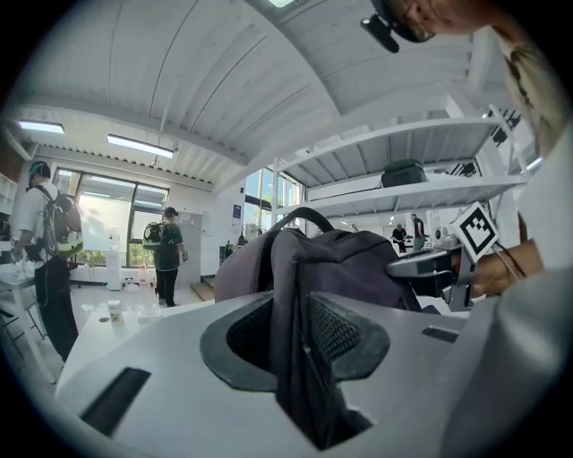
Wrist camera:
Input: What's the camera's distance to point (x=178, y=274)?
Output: Maybe 261.7 cm.
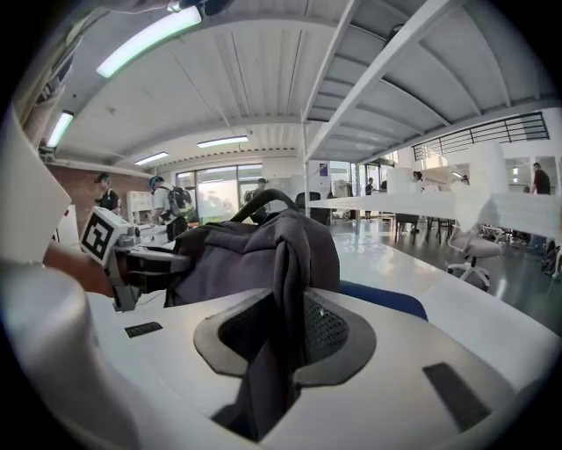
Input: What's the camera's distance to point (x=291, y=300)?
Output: Maybe 9.7 cm.
